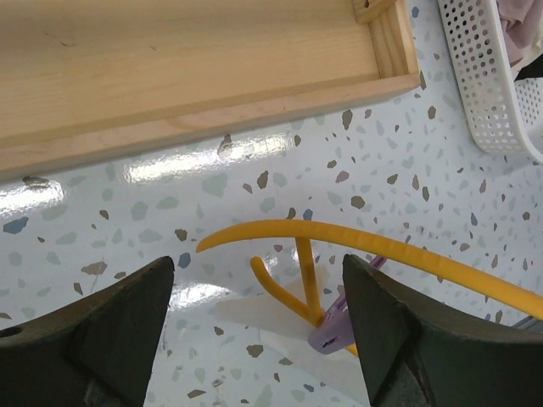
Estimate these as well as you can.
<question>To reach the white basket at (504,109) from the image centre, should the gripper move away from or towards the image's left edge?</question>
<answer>away from</answer>
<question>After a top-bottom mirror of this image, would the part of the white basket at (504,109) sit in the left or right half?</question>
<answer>right</answer>
